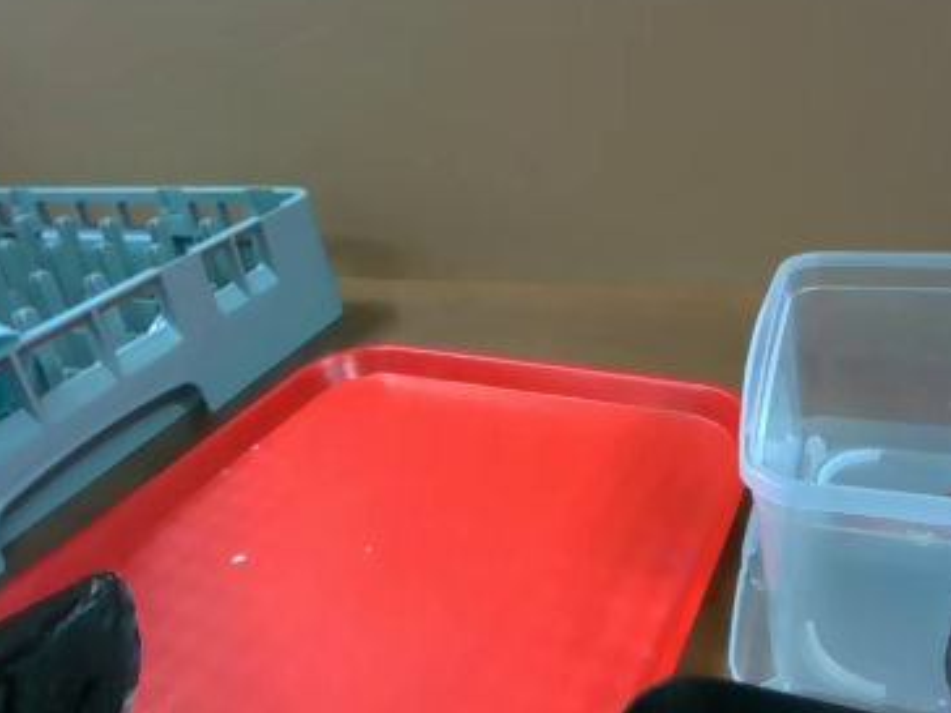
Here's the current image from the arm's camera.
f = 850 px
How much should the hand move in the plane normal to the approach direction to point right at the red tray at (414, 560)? 6.1cm to the left; 19.6cm down
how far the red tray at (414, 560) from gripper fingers 30.9cm
